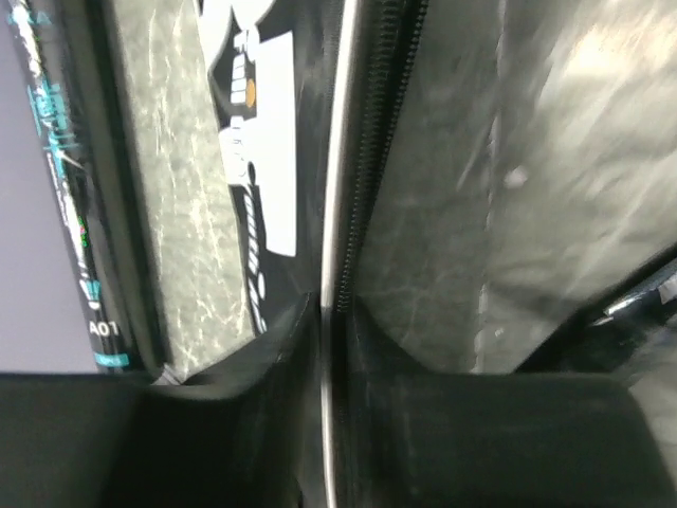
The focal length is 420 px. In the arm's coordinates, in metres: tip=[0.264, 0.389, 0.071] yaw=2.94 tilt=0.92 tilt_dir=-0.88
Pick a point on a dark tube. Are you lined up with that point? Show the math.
Dark tube: pixel (59, 42)
Spot straight below the gripper: (422, 264)
Error right in the image ≈ -0.305 m
Error up in the image ≈ 0.112 m
Image right, in the arm's axes = (cos(yaw), sin(yaw)) = (cos(2.94), sin(2.94)) = (-0.980, 0.200)
Image up, in the arm's axes = (-sin(yaw), cos(yaw)) = (-0.200, -0.980)
Move = error right · image right + error up · image up = -0.305 · (-0.980, 0.200) + 0.112 · (-0.200, -0.980) = (0.276, -0.171) m
Target = tip + move = (0.264, 0.389) + (0.276, -0.171) = (0.540, 0.218) m
Length of the move = √(0.276² + (-0.171)²) = 0.325 m
Lined up (within 0.02 m)? 0.325 ≥ 0.02, so no
